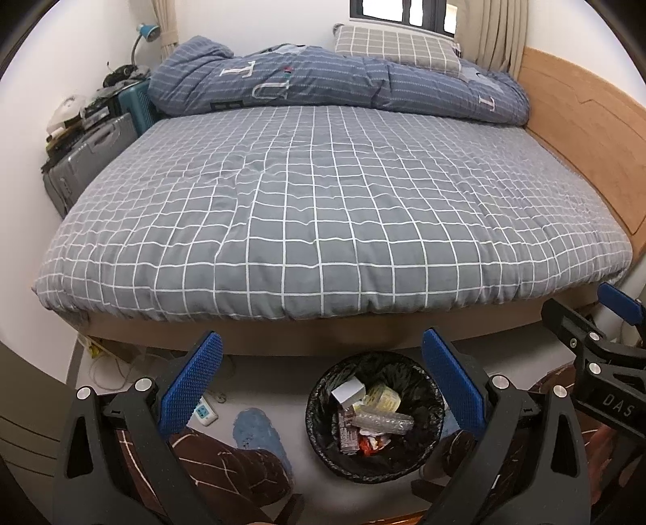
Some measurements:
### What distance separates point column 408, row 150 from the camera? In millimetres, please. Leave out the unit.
549

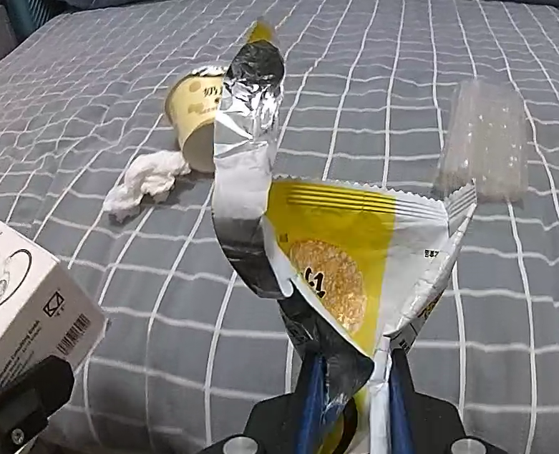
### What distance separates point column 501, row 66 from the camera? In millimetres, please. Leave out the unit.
494

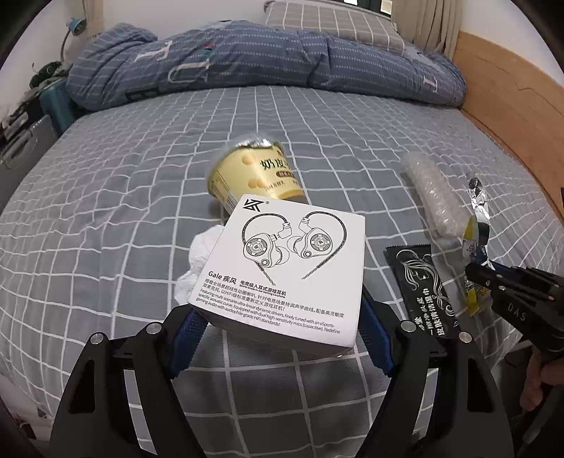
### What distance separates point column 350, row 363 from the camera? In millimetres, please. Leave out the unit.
134

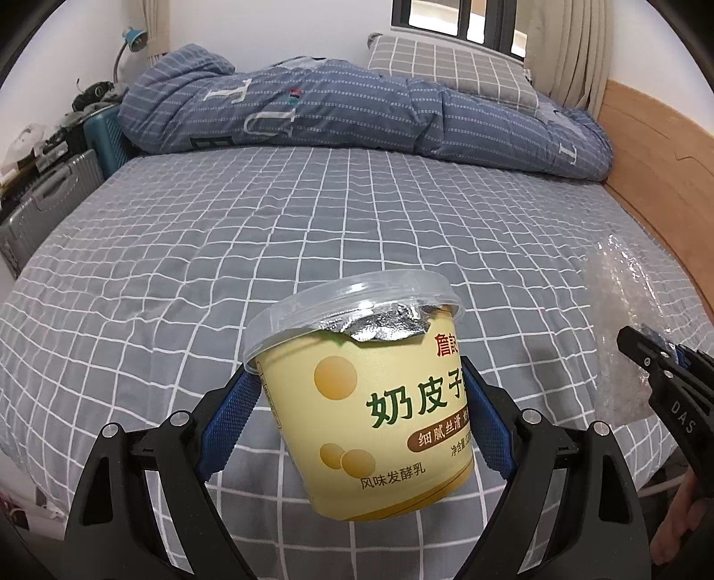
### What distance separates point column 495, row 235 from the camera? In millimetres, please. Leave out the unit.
412

